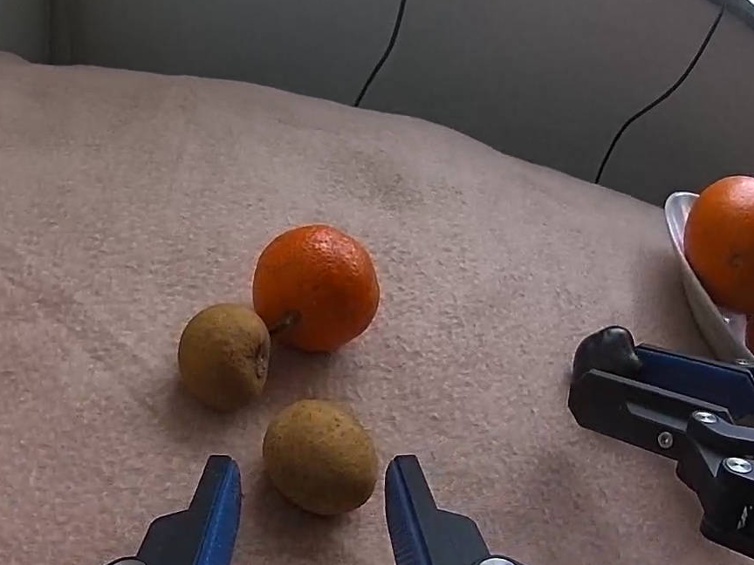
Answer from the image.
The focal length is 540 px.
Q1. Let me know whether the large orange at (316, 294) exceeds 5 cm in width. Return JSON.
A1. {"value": false}

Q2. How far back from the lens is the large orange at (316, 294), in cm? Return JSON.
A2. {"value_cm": 14.6}

